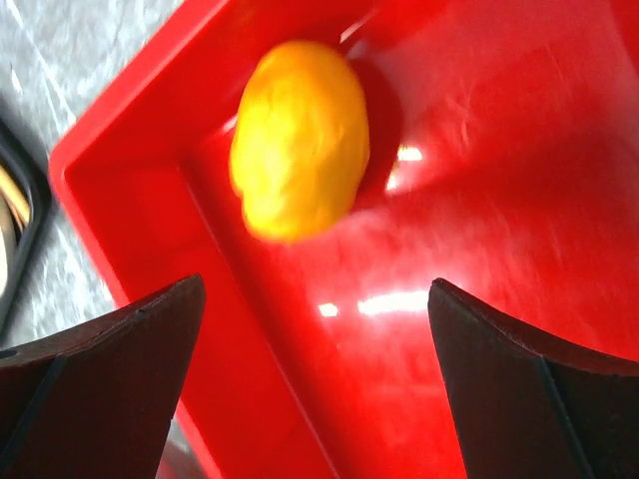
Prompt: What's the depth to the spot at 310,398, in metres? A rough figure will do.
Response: 0.27 m.

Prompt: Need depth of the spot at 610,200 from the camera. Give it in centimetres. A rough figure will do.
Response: 16 cm.

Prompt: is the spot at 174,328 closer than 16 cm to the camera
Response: Yep.

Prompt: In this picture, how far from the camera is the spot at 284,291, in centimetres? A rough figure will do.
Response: 26 cm.

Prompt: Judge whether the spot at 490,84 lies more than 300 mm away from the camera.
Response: Nope.

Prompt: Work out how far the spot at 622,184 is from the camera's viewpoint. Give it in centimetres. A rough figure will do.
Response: 16 cm.

